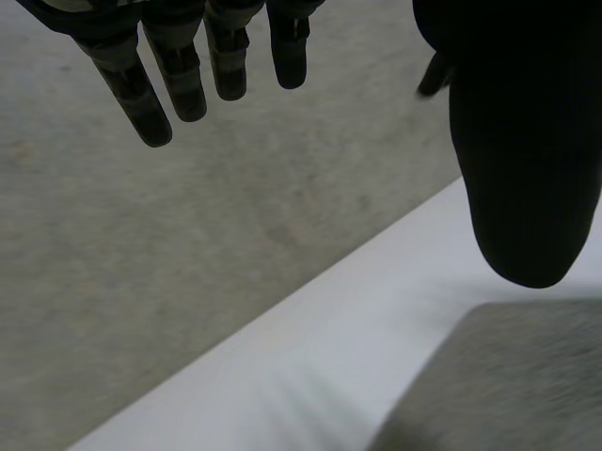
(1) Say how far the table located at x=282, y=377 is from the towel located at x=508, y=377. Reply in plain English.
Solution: Straight-line distance, the table located at x=282, y=377 to the towel located at x=508, y=377: 24.9 cm.
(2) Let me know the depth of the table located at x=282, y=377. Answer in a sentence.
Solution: In camera coordinates, the table located at x=282, y=377 has a depth of 43.4 cm.
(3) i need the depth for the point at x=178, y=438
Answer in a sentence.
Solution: The point at x=178, y=438 has a depth from the camera of 43.0 cm.
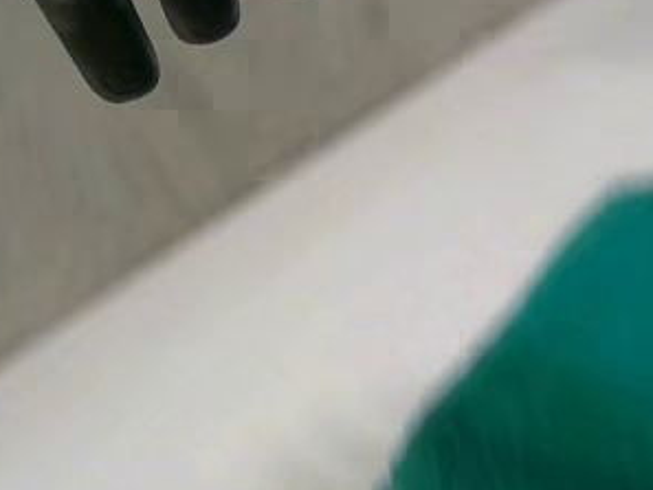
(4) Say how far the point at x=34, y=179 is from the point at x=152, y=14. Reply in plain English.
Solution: Straight-line distance, the point at x=34, y=179 to the point at x=152, y=14: 14.3 cm.
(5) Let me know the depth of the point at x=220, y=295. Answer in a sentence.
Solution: In camera coordinates, the point at x=220, y=295 has a depth of 54.0 cm.
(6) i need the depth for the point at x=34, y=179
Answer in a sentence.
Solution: The point at x=34, y=179 has a depth from the camera of 63.2 cm.
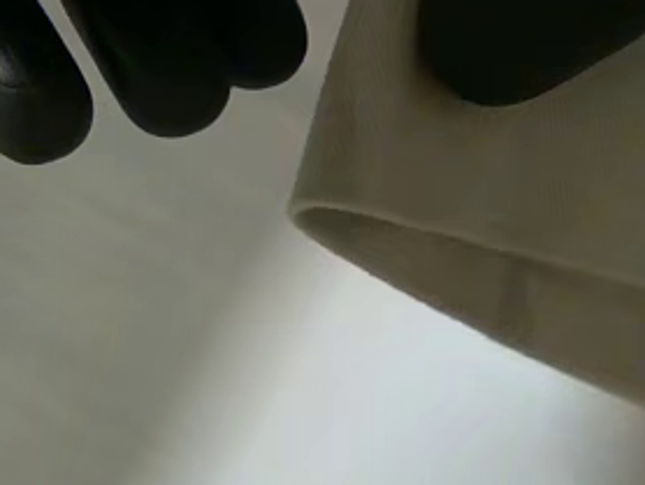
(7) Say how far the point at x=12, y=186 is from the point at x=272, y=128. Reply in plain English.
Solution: Straight-line distance, the point at x=12, y=186 to the point at x=272, y=128: 19.4 cm.
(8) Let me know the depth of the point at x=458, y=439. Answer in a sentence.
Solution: In camera coordinates, the point at x=458, y=439 has a depth of 45.4 cm.
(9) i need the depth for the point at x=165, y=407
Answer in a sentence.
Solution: The point at x=165, y=407 has a depth from the camera of 65.2 cm.
